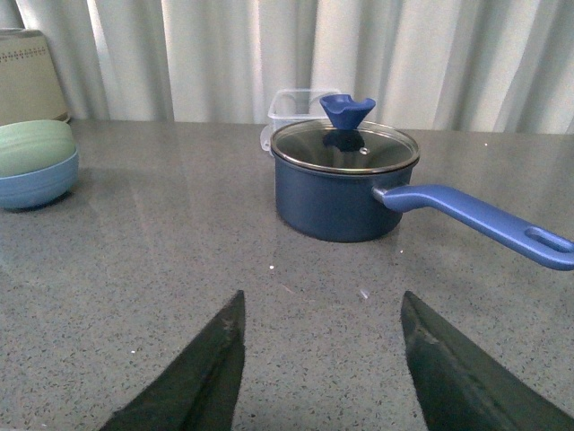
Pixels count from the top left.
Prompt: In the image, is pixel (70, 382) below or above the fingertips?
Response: below

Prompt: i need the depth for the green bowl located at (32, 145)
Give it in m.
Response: 0.412 m

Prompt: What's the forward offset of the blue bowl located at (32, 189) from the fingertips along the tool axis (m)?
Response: 0.297 m

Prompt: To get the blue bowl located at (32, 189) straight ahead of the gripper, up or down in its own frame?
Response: down

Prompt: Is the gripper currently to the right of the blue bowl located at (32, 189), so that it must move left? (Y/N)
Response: Y

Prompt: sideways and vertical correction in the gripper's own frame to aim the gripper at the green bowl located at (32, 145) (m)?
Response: left 0.306 m, down 0.062 m

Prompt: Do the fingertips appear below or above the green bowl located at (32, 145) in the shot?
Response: below

